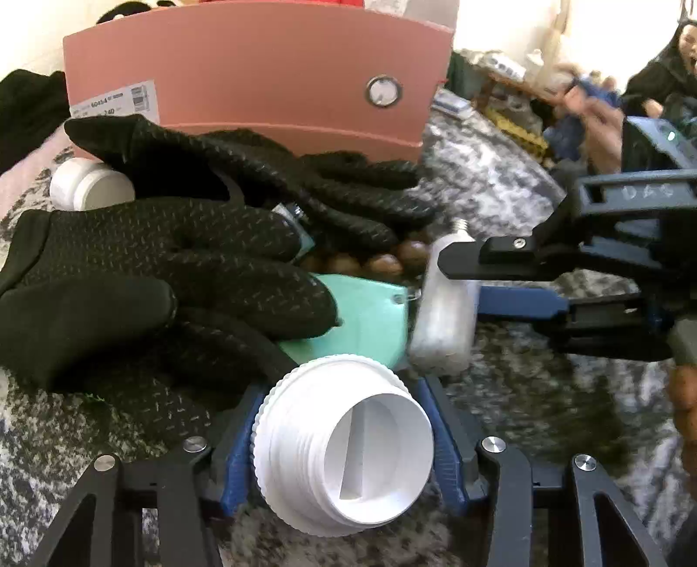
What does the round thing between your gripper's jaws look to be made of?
White plastic
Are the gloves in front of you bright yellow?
No, the gloves are black.
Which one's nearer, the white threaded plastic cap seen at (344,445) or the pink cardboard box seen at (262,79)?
the white threaded plastic cap
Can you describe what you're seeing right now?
My gripper is at a white, round, ridged plastic piece, with black gloves, a green item, a pink box-like object and another gripper on a speckled black-and-white surface.
